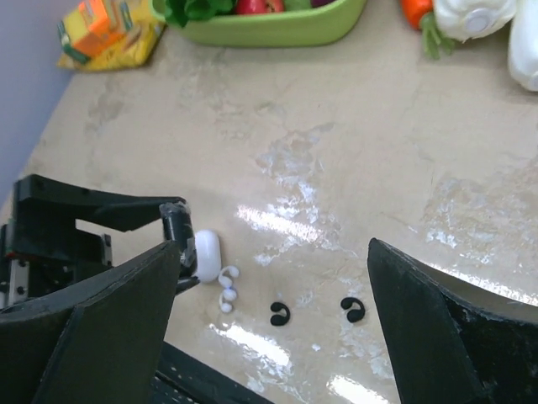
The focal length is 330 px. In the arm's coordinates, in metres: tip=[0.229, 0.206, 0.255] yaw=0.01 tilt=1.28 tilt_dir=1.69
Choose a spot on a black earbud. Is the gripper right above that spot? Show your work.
Black earbud: pixel (356, 315)
Going straight down, the gripper lands at: (351, 301)
Gap right in the image ≈ 0.004 m
Gap up in the image ≈ -0.015 m
Image right, in the arm's axes = (cos(yaw), sin(yaw)) = (cos(0.01), sin(0.01)) = (1.000, 0.010)
Image up, in the arm's axes = (-sin(yaw), cos(yaw)) = (-0.010, 1.000)
Move = gap right × image right + gap up × image up = 0.004 × (1.000, 0.010) + (-0.015) × (-0.010, 1.000) = (0.004, -0.015) m
Goal = tip + move = (0.229, 0.206) + (0.004, -0.015) = (0.233, 0.191) m
Distance to move = √(0.004² + (-0.015)²) = 0.016 m
Lined up (within 0.02 m)? 0.016 < 0.02, so yes
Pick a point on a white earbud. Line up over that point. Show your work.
White earbud: pixel (224, 281)
Going straight down, the gripper lands at: (351, 301)
Gap right in the image ≈ -0.149 m
Gap up in the image ≈ 0.028 m
Image right, in the arm's axes = (cos(yaw), sin(yaw)) = (cos(0.01), sin(0.01)) = (1.000, 0.010)
Image up, in the arm's axes = (-sin(yaw), cos(yaw)) = (-0.010, 1.000)
Move = gap right × image right + gap up × image up = -0.149 × (1.000, 0.010) + 0.028 × (-0.010, 1.000) = (-0.149, 0.027) m
Goal = tip + move = (0.229, 0.206) + (-0.149, 0.027) = (0.080, 0.233) m
Distance to move = √((-0.149)² + 0.027²) = 0.151 m
Lined up before the move (within 0.02 m)? 0.151 ≥ 0.02, so no
